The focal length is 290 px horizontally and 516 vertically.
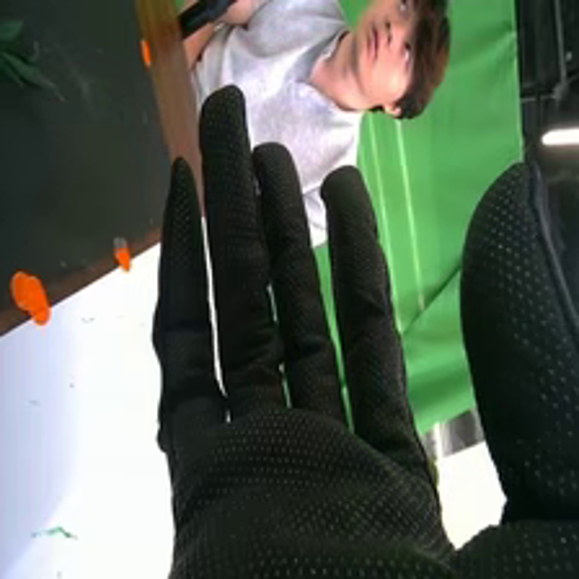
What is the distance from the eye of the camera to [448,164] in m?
1.32

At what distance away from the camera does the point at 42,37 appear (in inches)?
8.35

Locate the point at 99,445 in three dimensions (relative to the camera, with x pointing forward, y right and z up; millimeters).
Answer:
(203, -135, -63)

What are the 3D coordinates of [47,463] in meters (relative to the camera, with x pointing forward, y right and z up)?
(0.169, -0.143, -0.058)

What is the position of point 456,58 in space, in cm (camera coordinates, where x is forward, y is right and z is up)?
(120.5, 68.2, 53.7)

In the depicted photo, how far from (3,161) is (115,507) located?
0.467 ft

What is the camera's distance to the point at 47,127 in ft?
0.67

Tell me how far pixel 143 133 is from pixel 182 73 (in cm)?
15.9

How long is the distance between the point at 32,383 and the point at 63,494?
0.136 feet

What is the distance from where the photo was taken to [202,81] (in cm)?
77.5

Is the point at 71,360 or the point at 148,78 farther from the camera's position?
the point at 148,78

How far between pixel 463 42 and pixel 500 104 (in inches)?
8.35

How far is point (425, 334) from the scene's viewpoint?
1534 millimetres

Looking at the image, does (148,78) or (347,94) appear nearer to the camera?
(148,78)

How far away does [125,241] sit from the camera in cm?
26.0

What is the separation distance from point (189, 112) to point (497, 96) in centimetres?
129.1

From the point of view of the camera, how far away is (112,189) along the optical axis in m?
0.25

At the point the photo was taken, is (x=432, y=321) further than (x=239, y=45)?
Yes

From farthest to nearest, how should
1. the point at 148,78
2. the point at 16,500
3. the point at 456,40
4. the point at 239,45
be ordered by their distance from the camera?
the point at 456,40 > the point at 239,45 > the point at 148,78 > the point at 16,500

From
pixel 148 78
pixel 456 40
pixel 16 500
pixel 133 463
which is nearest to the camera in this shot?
pixel 16 500

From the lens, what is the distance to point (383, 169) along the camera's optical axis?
132.1cm

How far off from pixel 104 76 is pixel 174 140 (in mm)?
115

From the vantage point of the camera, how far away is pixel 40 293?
179 millimetres
